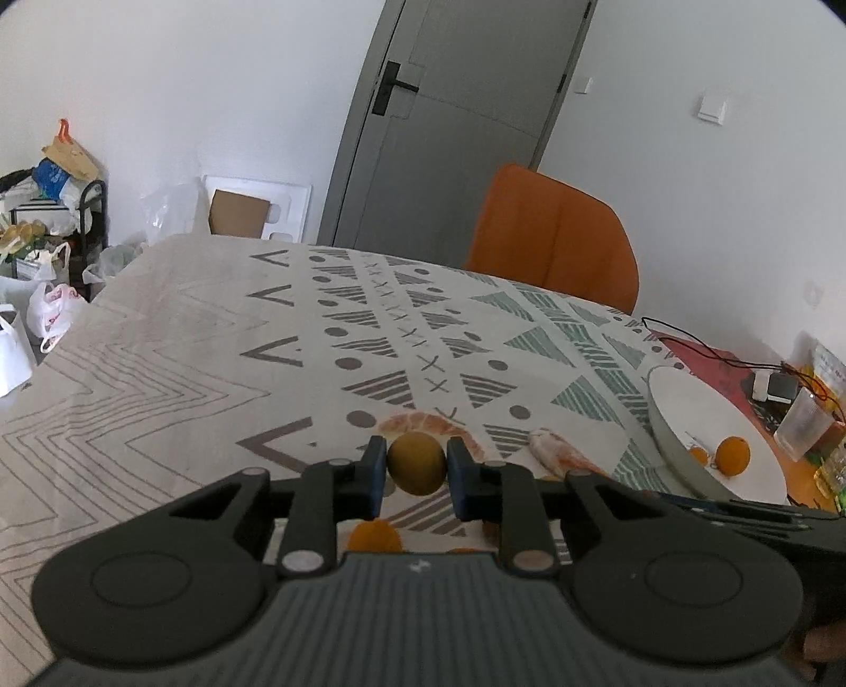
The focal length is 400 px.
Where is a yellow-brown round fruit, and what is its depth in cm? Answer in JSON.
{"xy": [415, 456], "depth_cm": 13.4}
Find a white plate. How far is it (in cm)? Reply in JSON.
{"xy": [688, 414], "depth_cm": 36.1}
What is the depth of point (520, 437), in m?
0.27
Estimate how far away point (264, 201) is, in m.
1.41
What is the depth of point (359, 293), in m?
0.38
